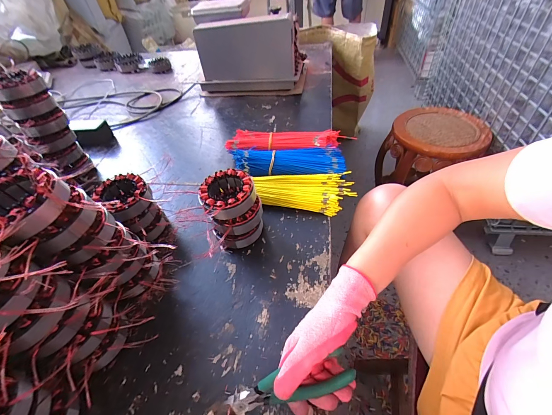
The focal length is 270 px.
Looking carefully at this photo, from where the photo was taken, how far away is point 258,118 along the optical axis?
0.788m

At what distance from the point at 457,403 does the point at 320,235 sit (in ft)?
0.933

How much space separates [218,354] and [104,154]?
631mm

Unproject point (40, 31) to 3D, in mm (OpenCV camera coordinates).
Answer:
(-1139, -848, 1303)

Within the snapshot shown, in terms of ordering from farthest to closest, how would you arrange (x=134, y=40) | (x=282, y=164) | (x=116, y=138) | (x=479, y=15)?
(x=134, y=40) → (x=479, y=15) → (x=116, y=138) → (x=282, y=164)

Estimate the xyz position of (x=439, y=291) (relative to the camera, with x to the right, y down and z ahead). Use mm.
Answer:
(275, 142, 453)

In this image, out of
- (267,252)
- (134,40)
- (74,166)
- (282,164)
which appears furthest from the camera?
(134,40)

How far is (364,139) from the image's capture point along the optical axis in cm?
159.5

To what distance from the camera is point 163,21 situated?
2284mm

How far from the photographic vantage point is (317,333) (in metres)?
0.273

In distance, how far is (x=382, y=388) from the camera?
30.78 inches

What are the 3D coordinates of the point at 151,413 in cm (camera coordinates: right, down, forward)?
(-15.2, 25.2, 32.9)

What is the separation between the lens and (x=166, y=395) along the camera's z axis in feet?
1.117

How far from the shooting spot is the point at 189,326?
0.399m

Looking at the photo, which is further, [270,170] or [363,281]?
[270,170]

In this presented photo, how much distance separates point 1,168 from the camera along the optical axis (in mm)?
362

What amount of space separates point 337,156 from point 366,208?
0.417ft

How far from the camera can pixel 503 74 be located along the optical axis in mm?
883

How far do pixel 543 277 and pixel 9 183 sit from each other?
4.620ft

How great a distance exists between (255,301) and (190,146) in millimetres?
483

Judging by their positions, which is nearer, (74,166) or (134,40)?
(74,166)

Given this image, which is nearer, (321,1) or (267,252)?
(267,252)

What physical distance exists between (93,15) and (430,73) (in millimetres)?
1987
